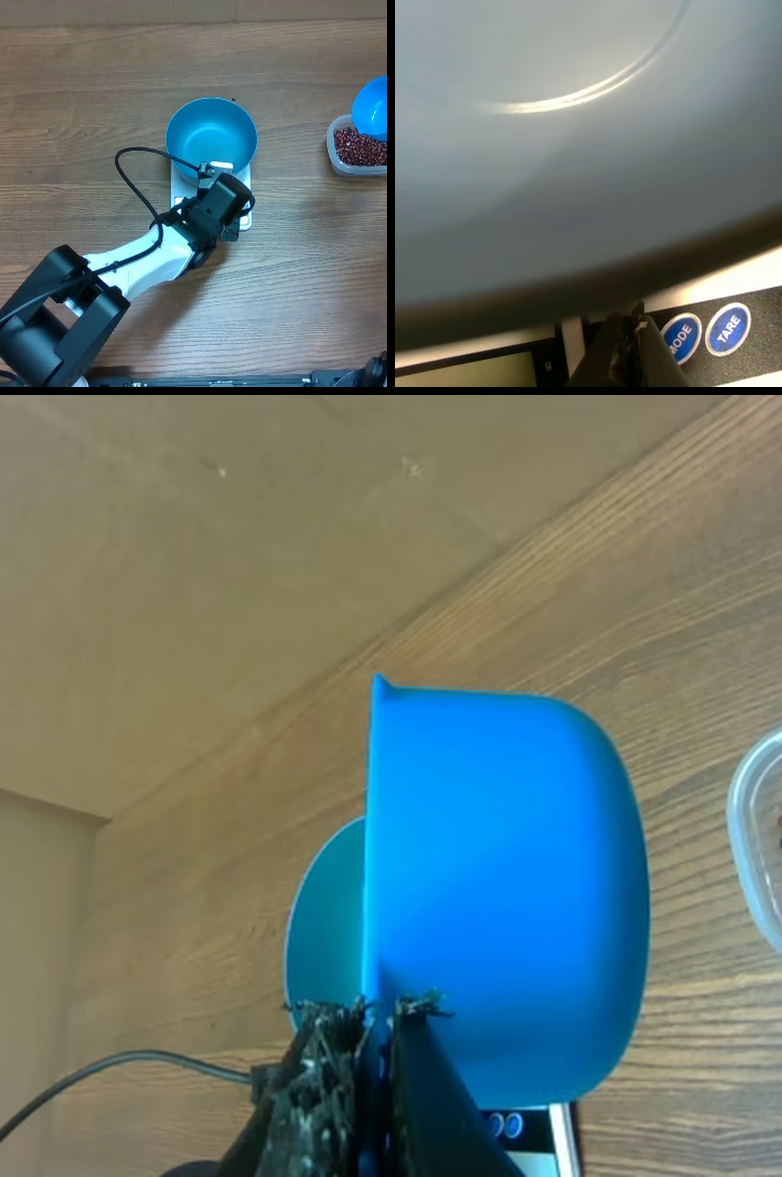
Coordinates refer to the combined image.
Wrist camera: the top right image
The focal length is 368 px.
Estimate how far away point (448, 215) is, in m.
0.095
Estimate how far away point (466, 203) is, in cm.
9.6
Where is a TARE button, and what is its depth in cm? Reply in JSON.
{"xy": [728, 327], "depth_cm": 10.1}
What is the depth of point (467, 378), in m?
0.092
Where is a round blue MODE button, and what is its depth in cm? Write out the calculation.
Pixel: (681, 335)
Edge pixels: (674, 317), (694, 351)
Apparent size = √((694 − 674)² + (351 − 317)²) = 39 px
True size ≈ 1.1 cm
Depth = focal length × true size / apparent size = 368 × 1.1 / 39 = 10.4 cm
